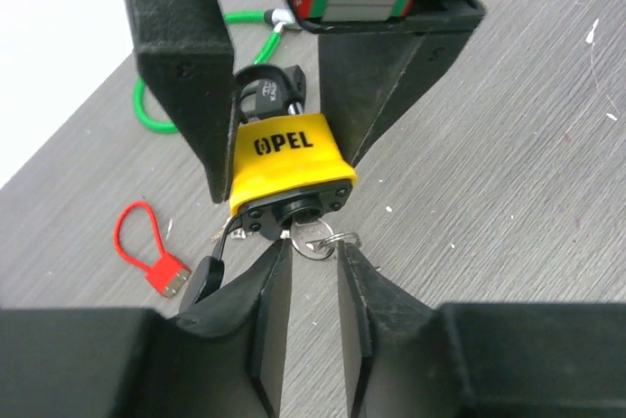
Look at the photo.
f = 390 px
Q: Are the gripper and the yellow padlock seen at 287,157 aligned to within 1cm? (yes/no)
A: No
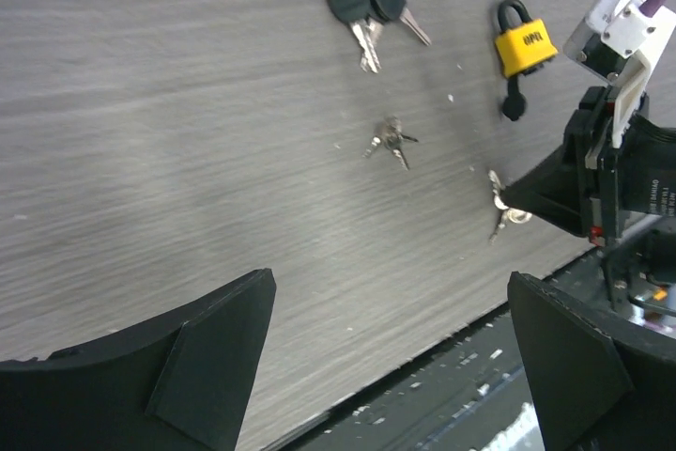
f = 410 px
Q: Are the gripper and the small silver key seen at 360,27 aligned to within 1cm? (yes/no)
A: No
